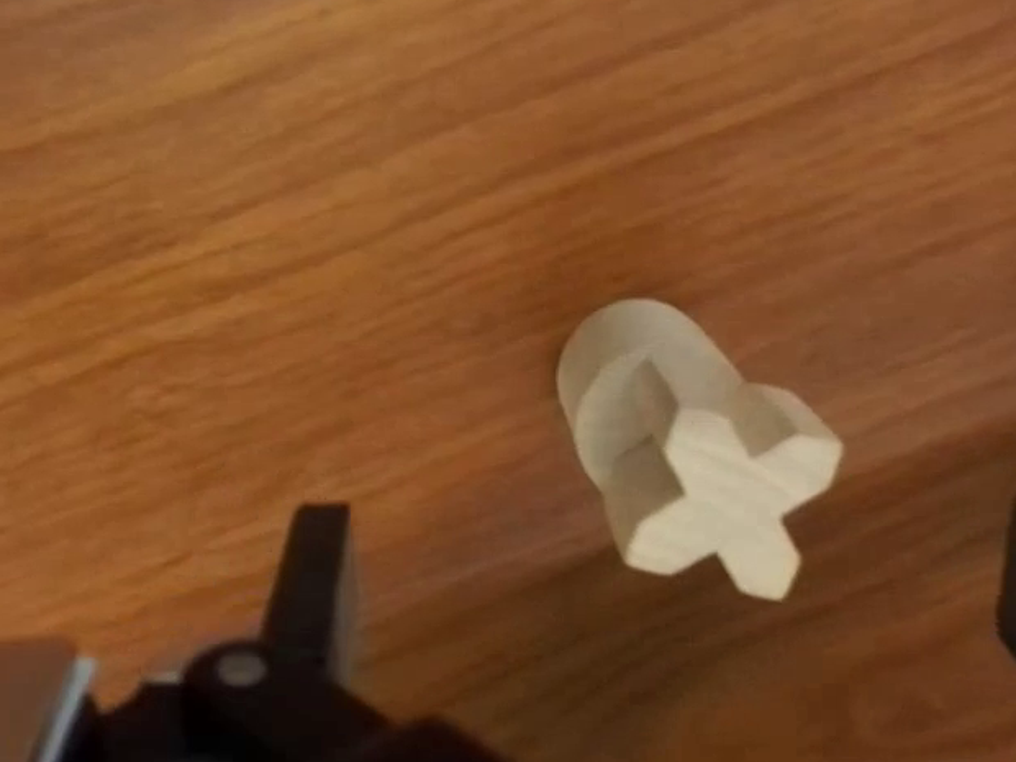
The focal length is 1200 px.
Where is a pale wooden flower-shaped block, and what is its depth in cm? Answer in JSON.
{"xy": [712, 451], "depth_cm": 16.4}
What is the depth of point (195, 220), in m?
0.208
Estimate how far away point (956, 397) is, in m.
0.219
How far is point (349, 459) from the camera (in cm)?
22.2
